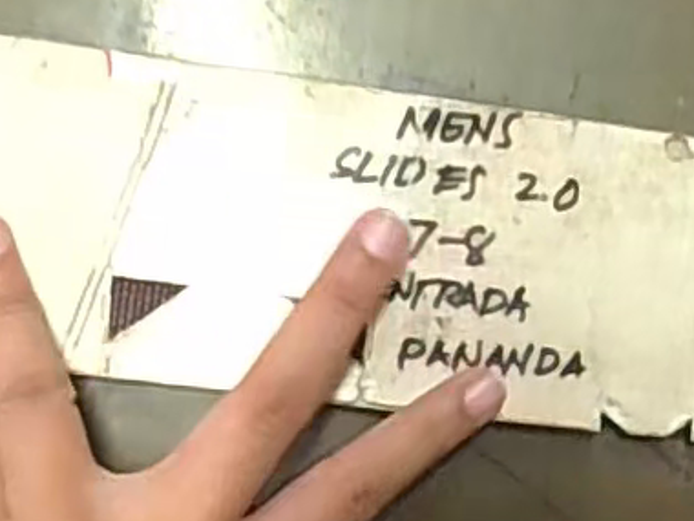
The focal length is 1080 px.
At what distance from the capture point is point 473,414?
0.25 meters

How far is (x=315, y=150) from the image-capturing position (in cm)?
25.8

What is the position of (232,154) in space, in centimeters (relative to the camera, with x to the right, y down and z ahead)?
(-2.6, -2.5, 25.7)

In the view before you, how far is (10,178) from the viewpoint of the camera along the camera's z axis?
25.5 cm

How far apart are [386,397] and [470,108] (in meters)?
0.07

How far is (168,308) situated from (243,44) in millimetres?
65

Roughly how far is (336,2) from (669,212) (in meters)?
0.10

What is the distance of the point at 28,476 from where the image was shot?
218 mm

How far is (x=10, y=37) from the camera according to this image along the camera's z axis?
0.837ft

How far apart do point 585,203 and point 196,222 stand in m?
0.09

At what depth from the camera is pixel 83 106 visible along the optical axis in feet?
0.84

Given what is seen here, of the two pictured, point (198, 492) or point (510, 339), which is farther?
point (510, 339)

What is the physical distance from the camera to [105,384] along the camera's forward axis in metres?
0.26

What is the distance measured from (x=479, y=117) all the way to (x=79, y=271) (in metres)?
0.10

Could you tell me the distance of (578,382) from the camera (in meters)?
0.26

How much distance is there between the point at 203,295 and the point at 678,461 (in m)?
0.13

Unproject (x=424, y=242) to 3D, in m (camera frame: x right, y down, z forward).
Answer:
(0.019, -0.004, 0.260)

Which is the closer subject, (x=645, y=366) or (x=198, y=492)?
(x=198, y=492)

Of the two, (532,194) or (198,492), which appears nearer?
(198,492)

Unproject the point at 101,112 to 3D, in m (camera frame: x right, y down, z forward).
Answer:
(-0.056, -0.034, 0.255)

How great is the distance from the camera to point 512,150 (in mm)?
260
